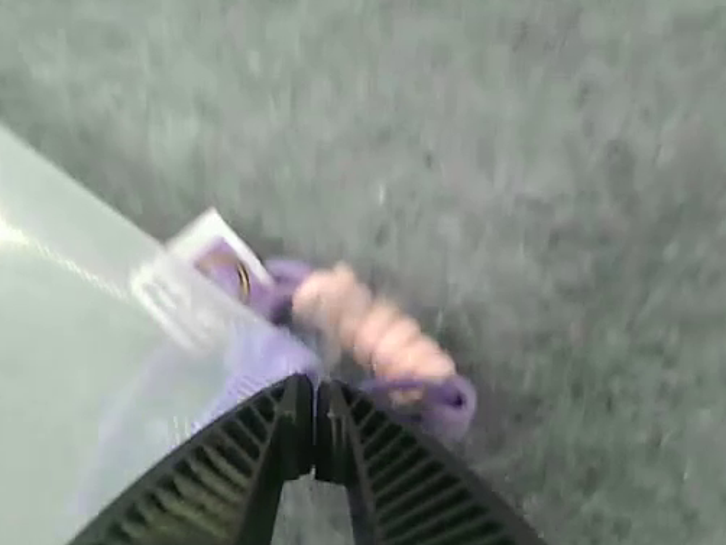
- Give me the depth of the spot at (719,20). I need it in inches. No need to be exact.
- I'd say 8 inches.
- Find the real distance, not the image one, between the spot at (223,48) and the spot at (644,237). I need it in inches. No need to be exact.
- That's roughly 5 inches.
- The spot at (644,237) is how far from the camera in inches? No need to be exact.
- Estimated at 7 inches.
- Can you estimate how far the spot at (408,473) is from the spot at (313,210) in inches? No need to be exact.
- ~4 inches
